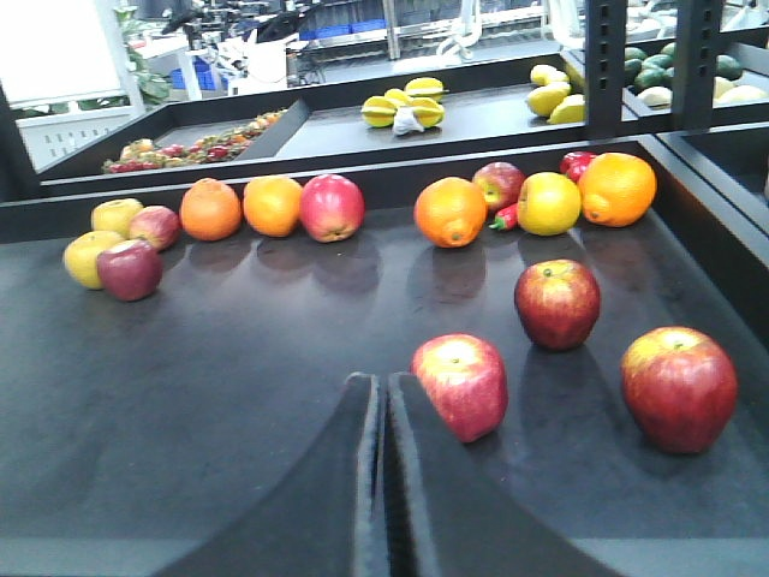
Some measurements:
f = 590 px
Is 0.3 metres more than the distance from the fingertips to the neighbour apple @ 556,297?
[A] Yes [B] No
B

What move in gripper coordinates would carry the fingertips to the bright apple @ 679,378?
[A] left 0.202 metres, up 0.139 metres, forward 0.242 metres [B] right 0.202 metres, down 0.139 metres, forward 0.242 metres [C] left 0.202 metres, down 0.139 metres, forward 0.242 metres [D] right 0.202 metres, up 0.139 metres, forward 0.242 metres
B

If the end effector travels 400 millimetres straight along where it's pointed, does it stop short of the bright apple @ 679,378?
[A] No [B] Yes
A

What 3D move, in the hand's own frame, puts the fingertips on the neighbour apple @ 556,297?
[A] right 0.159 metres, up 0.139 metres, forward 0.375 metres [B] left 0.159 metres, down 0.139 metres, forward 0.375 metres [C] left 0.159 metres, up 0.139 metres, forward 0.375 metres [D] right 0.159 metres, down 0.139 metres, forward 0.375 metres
D

